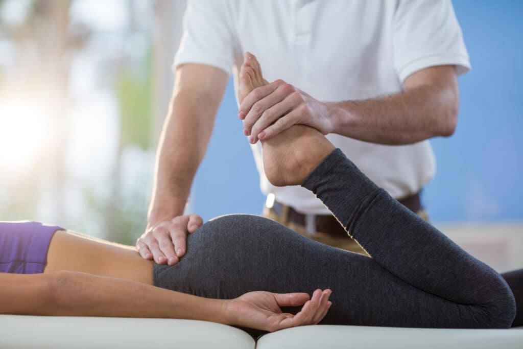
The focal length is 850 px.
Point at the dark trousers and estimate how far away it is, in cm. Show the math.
Position in the image: (355, 280)
Edge pixels: (188, 241), (509, 288)
Span in pixels = √((509 - 188)² + (288 - 241)²) = 324 px
Physical span ≈ 46.0 cm
Depth = focal length × physical span / span in pixels = 850 × 46.0 / 324 = 120.7 cm
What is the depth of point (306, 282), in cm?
119.9
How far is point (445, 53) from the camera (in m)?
1.59
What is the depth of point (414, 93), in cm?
152.0
